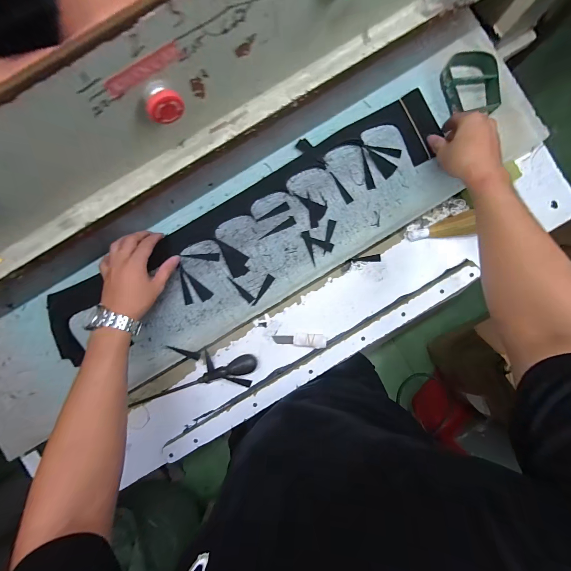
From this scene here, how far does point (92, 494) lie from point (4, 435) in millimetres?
379

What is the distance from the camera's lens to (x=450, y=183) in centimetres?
48.1

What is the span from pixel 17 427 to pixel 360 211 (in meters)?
0.784

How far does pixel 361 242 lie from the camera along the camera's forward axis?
490 mm

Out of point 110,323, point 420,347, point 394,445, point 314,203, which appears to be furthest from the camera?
point 420,347

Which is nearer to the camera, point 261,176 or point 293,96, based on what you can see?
point 293,96

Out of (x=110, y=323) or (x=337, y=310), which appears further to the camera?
(x=337, y=310)

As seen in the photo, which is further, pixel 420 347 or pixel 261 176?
pixel 420 347

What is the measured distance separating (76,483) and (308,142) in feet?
1.952

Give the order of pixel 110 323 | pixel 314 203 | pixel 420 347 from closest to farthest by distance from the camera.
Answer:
1. pixel 110 323
2. pixel 314 203
3. pixel 420 347

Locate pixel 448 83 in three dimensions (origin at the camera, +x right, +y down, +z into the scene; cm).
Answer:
(29.2, -36.1, 46.6)

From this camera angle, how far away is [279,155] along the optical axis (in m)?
0.487

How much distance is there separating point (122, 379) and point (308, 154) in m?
0.485

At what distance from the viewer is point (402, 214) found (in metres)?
0.488

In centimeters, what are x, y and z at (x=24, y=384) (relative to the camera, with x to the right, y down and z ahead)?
(-49.6, 18.9, 49.6)

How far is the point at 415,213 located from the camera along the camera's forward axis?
488mm

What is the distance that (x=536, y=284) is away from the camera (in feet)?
1.026

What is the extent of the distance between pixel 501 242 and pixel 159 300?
1.811 ft

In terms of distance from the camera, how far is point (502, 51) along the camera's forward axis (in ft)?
1.800

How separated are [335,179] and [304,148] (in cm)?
8.1

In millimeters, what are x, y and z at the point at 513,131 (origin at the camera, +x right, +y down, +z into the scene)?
(426, -288, 486)

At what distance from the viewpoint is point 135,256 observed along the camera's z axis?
0.405 meters

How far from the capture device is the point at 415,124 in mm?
480
